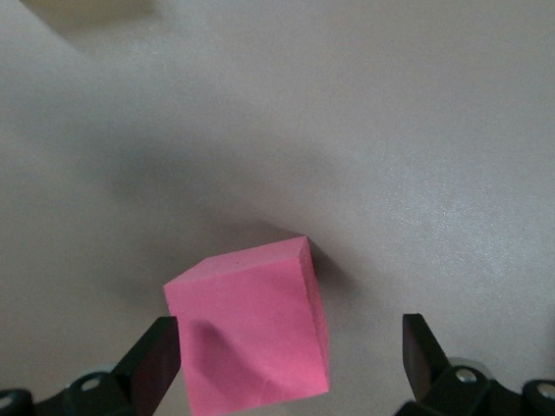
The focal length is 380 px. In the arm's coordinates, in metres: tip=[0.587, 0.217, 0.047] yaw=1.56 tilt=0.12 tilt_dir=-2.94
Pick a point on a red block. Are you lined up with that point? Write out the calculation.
Red block: at (252, 338)
Spot straight below the gripper: (291, 320)
Error right in the picture ≈ -0.015 m
Error up in the picture ≈ -0.005 m
Picture right, in the arm's axes = (cos(yaw), sin(yaw)) = (cos(1.56), sin(1.56)) = (0.011, 1.000)
Picture up, in the arm's axes = (-sin(yaw), cos(yaw)) = (-1.000, 0.011)
Move = error right * picture right + error up * picture up = -0.015 * (0.011, 1.000) + (-0.005) * (-1.000, 0.011) = (0.005, -0.015) m
New position = tip + move = (0.587, 0.217) + (0.005, -0.015) = (0.592, 0.202) m
Distance to move = sqrt(0.005^2 + (-0.015)^2) = 0.016 m
Lined up (within 0.02 m)? 0.016 < 0.02, so yes
